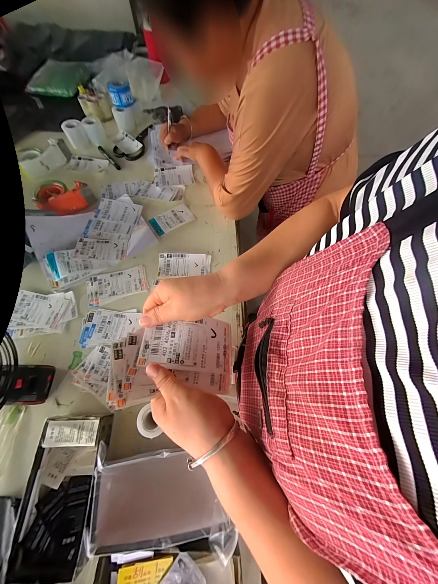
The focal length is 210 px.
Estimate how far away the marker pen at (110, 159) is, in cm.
77.4
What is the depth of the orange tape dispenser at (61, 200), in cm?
64.3
